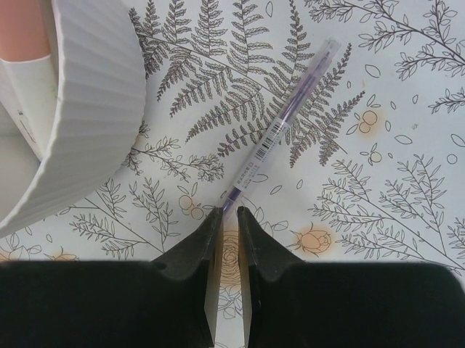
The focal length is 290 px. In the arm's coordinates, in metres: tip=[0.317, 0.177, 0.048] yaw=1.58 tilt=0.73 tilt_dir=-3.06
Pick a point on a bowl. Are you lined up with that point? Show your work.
Bowl: at (94, 109)
Going straight down, the gripper lands at: (233, 201)
Offset right in the image ~ -0.046 m
Offset up in the image ~ 0.049 m
Image right, in the arm's axes = (cos(yaw), sin(yaw)) = (cos(1.58), sin(1.58)) = (-0.009, 1.000)
Image up, in the arm's axes = (-sin(yaw), cos(yaw)) = (-1.000, -0.009)
Move = offset right * image right + offset up * image up = -0.046 * (-0.009, 1.000) + 0.049 * (-1.000, -0.009) = (-0.049, -0.046) m
New position = tip + move = (0.317, 0.177) + (-0.049, -0.046) = (0.268, 0.131) m
Length of the move = sqrt((-0.049)**2 + (-0.046)**2) = 0.067 m
Lined up (within 0.02 m)? 0.067 >= 0.02, so no
